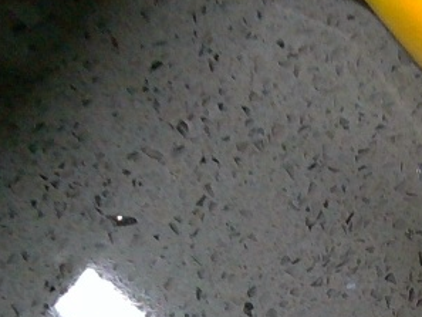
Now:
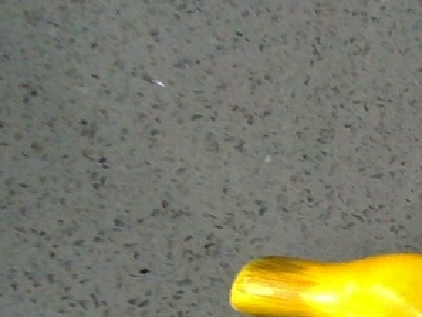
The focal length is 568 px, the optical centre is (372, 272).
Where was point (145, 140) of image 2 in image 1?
out of view
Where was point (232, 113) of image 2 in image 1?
out of view
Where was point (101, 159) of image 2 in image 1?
out of view
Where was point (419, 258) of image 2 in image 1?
out of view
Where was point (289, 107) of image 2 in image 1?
out of view
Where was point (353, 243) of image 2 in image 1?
out of view
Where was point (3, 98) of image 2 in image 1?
out of view
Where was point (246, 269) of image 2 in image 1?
out of view
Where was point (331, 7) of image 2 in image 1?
out of view
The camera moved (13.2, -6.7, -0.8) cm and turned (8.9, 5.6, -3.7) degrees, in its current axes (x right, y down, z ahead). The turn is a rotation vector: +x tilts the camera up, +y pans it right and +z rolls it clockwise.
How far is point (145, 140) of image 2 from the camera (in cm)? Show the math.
In image 1: out of view, so can't triangulate
Depth ≈ 18.0 cm
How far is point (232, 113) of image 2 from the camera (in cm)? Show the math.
In image 1: out of view, so can't triangulate
Depth ≈ 18.7 cm
